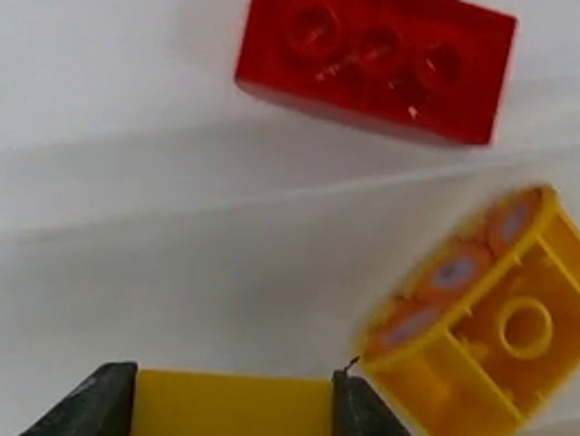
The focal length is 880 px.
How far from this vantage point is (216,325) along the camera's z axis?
0.22m

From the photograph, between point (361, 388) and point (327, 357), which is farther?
point (327, 357)

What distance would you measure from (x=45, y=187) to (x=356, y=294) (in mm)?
83

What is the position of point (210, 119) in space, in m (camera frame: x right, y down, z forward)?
(-0.020, -0.024, 0.217)

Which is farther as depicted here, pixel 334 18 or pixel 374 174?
pixel 374 174

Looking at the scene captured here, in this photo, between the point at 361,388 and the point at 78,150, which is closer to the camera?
the point at 361,388

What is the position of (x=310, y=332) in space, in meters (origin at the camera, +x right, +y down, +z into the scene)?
(0.005, 0.030, 0.225)

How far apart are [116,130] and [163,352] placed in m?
0.06

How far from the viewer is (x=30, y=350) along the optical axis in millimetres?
207

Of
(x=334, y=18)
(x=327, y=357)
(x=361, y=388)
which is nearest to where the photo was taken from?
(x=361, y=388)

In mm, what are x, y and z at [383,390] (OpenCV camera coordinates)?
(22, 40, 202)

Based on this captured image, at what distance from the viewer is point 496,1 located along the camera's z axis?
23.7 centimetres

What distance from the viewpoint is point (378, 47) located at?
0.675ft

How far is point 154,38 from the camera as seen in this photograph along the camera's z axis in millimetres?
214

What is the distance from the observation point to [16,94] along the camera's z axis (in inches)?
8.10

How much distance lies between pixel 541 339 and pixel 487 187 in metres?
0.05

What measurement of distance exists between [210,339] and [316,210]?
0.04m

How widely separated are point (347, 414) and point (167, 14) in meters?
0.13

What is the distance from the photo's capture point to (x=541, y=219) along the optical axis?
199mm

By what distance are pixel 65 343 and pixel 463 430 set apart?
0.10 meters

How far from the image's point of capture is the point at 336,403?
0.13 metres

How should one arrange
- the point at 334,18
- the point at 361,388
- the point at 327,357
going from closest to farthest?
the point at 361,388 → the point at 334,18 → the point at 327,357

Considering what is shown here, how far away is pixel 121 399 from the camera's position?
129mm
